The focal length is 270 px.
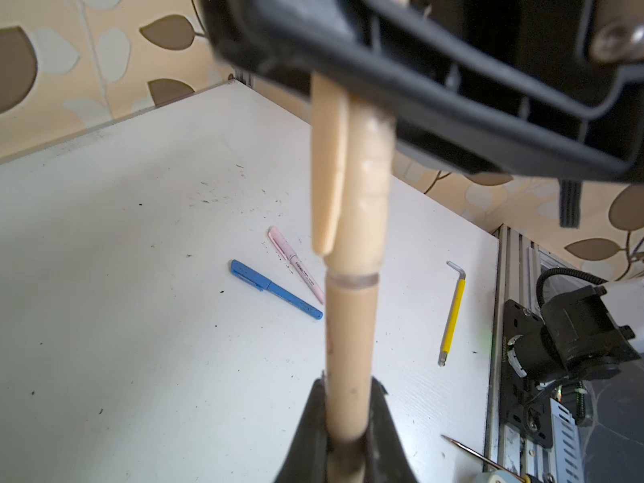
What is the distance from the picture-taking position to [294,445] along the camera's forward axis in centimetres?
6.7

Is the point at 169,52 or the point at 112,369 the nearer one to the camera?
the point at 112,369

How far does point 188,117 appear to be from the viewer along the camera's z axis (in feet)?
1.78

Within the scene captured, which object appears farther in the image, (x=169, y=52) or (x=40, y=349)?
(x=169, y=52)

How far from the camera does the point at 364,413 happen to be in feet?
0.22

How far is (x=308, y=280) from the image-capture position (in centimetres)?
38.4

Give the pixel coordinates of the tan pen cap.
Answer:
[364,175]

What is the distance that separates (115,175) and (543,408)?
68.0 cm

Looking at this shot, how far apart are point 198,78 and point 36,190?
0.37 meters

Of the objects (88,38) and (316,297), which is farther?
(88,38)

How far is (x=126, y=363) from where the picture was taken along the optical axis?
290 millimetres

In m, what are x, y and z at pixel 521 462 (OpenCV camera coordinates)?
(0.245, 0.253, 0.307)

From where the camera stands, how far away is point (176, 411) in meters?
0.28

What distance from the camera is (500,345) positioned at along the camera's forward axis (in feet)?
1.30

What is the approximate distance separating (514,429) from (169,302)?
454mm

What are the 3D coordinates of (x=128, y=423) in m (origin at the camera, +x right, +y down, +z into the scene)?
(-0.175, 0.155, 0.263)

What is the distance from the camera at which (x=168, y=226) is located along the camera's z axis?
1.287ft

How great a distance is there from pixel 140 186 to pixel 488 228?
0.70 metres
